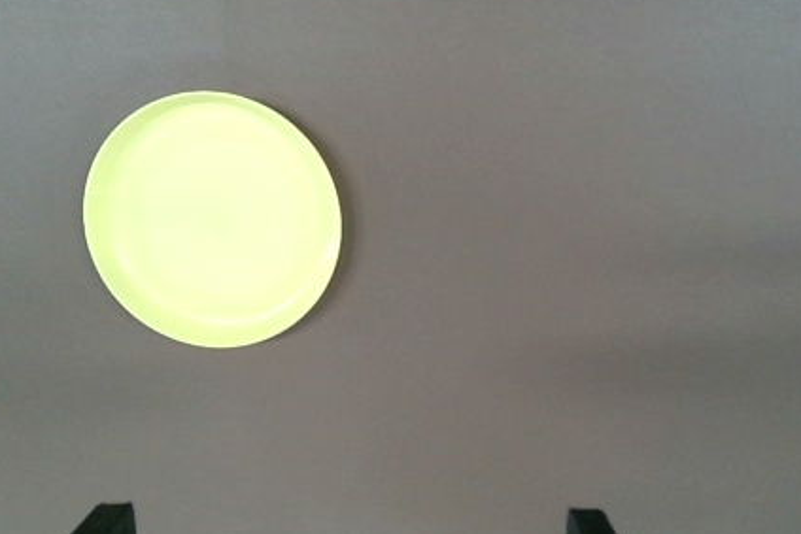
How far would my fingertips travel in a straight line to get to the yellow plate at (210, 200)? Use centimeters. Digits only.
40.2

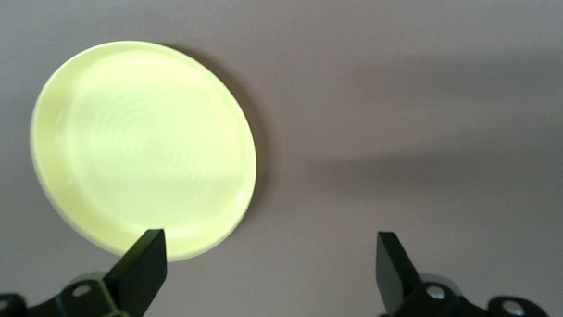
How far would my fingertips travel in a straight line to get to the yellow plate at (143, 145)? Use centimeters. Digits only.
18.4

